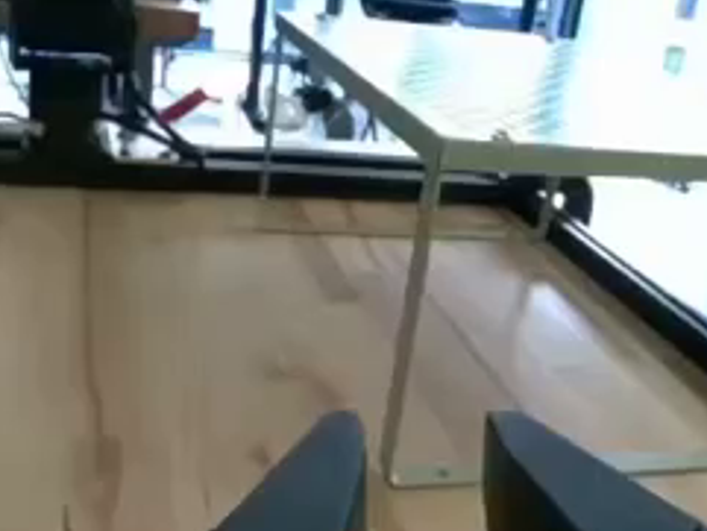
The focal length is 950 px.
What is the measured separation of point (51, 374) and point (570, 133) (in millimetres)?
267

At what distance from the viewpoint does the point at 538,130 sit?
0.394 m

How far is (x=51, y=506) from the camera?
367mm

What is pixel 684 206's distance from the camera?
162.31 inches

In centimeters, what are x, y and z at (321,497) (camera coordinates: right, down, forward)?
(-0.3, 2.0, 8.2)

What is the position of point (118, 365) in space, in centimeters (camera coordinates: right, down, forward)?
(-11.8, 5.0, 47.7)

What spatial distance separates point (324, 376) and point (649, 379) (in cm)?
19.1

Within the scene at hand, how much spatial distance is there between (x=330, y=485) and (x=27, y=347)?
1.421ft

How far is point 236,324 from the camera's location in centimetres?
53.8

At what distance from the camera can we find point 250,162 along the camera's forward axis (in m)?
0.775

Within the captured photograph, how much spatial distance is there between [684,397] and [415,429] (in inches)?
6.74

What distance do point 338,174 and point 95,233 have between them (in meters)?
0.219

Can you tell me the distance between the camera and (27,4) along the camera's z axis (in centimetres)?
52.7

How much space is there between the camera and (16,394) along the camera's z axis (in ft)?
1.443

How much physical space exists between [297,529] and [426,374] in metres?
0.443

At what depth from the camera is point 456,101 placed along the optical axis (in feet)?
1.419

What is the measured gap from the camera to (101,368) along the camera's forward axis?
474 millimetres

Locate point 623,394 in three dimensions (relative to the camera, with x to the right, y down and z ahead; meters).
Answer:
(0.148, 0.071, 0.523)
